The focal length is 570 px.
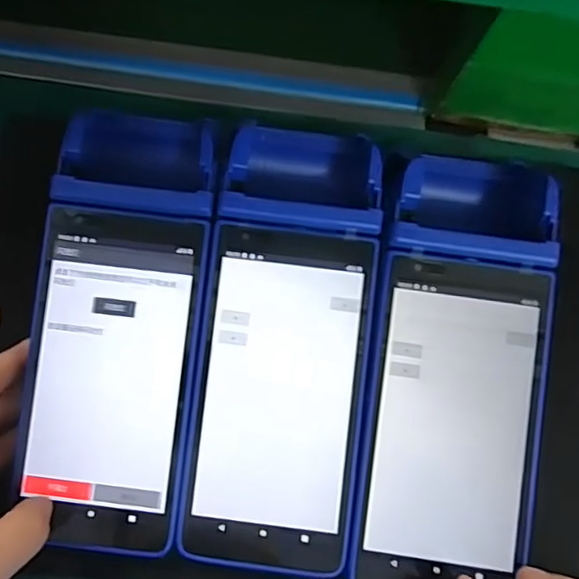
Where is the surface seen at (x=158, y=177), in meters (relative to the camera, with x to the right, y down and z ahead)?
(-0.078, -0.063, 0.328)

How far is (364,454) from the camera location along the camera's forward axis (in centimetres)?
27.4

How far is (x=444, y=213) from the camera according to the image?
353mm

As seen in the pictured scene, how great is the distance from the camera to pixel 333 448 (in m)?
0.28

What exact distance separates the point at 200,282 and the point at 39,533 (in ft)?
0.43

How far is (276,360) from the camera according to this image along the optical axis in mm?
278

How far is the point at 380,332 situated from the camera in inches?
11.21

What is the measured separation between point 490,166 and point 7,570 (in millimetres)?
310

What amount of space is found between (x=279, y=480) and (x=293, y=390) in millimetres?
43

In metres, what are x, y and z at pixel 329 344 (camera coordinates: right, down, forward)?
(0.016, 0.028, 0.282)

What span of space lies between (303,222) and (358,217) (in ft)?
0.09

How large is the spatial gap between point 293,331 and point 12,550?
0.16 m

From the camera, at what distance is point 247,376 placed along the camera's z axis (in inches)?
10.79

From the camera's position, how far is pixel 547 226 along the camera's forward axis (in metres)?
0.31

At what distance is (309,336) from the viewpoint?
28.1 cm

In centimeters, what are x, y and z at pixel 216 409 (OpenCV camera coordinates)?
(-3.7, 5.9, 26.8)

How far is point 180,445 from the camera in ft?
0.86
